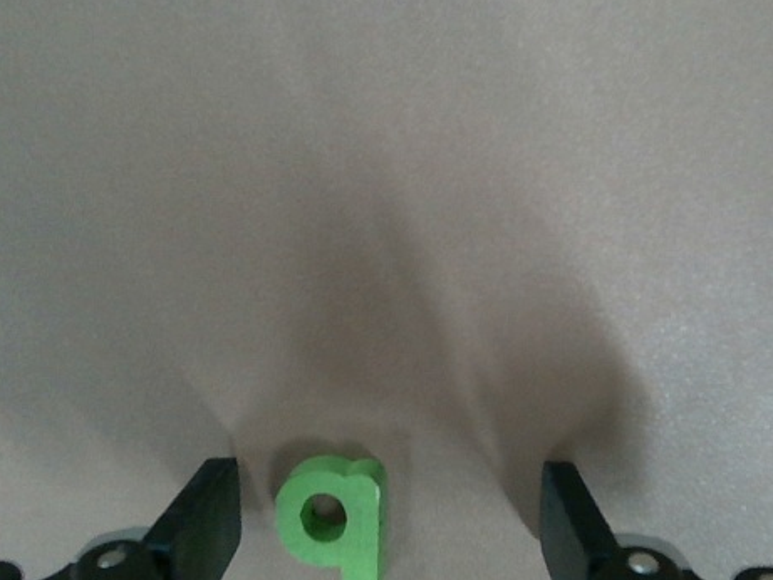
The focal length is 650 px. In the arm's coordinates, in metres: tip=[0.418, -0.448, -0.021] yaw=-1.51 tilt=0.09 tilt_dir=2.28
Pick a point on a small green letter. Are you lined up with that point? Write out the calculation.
Small green letter: at (326, 542)
Spot straight below the gripper: (388, 511)
Offset right in the picture ≈ -0.011 m
Offset up in the picture ≈ 0.004 m
Picture right, in the arm's axes = (cos(yaw), sin(yaw)) = (cos(-1.51), sin(-1.51)) = (0.061, -0.998)
Picture up, in the arm's axes = (-sin(yaw), cos(yaw)) = (0.998, 0.061)
Move = offset right * picture right + offset up * picture up = -0.011 * (0.061, -0.998) + 0.004 * (0.998, 0.061) = (0.003, 0.011) m
New position = tip + move = (0.418, -0.448) + (0.003, 0.011) = (0.421, -0.437) m
Length of the move = sqrt(0.003^2 + 0.011^2) = 0.011 m
Lined up (within 0.02 m)? 0.011 < 0.02, so yes
